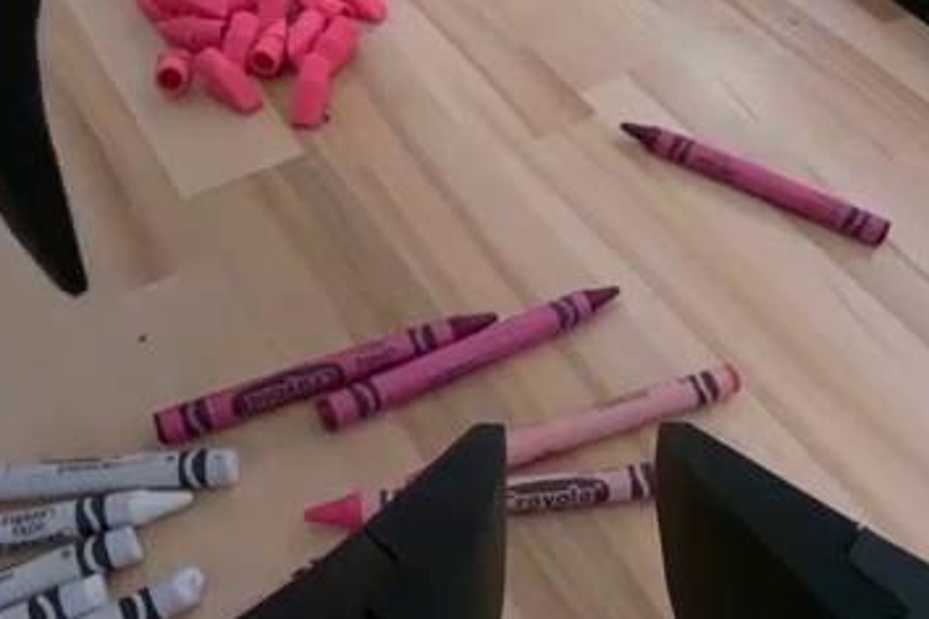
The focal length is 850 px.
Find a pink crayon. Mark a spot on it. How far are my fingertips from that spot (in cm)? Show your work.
Where the fingertips would meet: pixel (594, 452), depth ≈ 10.9 cm
Pink crayon: pixel (820, 208), depth ≈ 26.9 cm
Forward = object depth − fingertip depth = 26.9 − 10.9 = 16.0 cm
Right of the fingertips ≈ 8.7 cm
Down from the fingertips ≈ -5.0 cm
Straight-line distance = √(forward² + right² + down²) = √(16.0² + 8.7² + (-5.0)²) = 18.9 cm
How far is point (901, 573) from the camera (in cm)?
6.7
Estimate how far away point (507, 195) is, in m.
0.269
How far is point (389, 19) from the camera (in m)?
0.320
